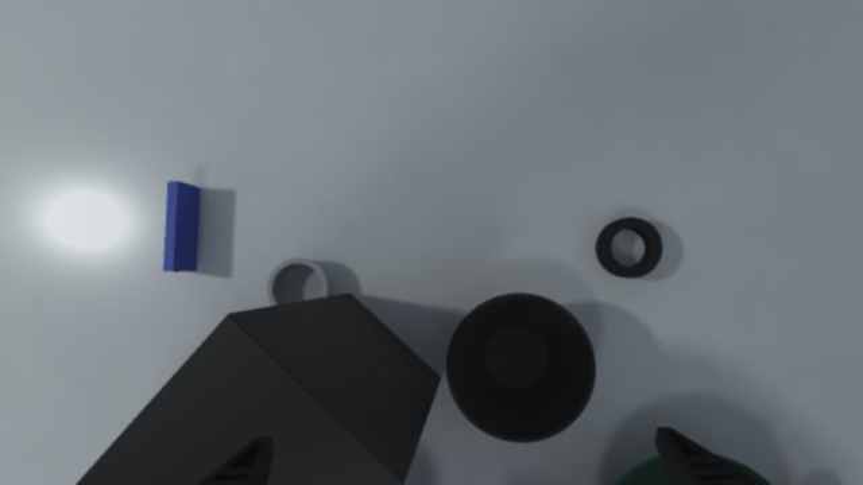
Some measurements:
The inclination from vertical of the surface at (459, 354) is 23 degrees.
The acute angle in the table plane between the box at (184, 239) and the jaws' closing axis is 87 degrees.
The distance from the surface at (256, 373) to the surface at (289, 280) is 10.3 inches.
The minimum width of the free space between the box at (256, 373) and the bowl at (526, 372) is 0.4 inches.
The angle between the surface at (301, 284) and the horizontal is 0 degrees.
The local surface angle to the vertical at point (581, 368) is 22 degrees.
